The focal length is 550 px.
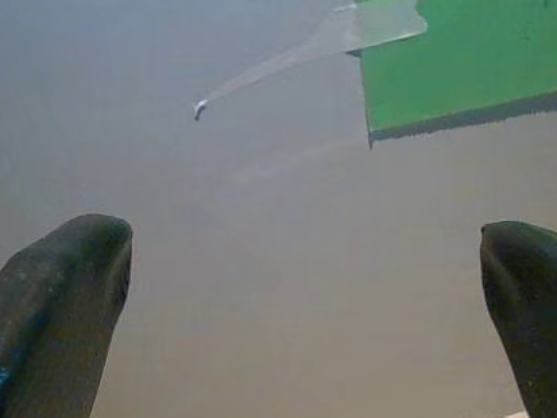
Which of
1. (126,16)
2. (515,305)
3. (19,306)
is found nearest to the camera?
(19,306)

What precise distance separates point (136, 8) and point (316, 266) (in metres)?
0.340

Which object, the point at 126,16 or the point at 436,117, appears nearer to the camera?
the point at 126,16

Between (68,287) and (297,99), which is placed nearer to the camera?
(68,287)

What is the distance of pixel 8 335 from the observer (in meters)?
0.063

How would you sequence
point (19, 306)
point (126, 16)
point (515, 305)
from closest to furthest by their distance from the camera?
point (19, 306) → point (515, 305) → point (126, 16)

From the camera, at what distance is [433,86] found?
55.8cm

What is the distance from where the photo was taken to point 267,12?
19.43 inches

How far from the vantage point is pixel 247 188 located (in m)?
0.576

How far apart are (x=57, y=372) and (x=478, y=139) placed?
0.592 m

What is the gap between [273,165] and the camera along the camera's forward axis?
0.568 metres

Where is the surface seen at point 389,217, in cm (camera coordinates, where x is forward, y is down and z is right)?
(62.8, 1.0, 12.5)

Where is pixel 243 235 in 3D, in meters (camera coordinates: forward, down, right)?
(0.602, 0.029, -0.038)

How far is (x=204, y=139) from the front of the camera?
1.775 ft

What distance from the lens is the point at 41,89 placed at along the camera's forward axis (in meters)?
0.488

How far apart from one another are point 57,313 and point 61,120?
48.0 cm

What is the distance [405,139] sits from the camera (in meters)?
0.582

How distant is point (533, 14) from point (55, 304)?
586 mm

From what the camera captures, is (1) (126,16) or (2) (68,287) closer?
(2) (68,287)

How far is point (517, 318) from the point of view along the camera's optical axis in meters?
0.090

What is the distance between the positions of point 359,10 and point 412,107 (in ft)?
0.383

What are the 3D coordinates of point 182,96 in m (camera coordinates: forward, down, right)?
(0.516, -0.107, -0.091)

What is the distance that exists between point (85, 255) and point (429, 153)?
1.824 ft
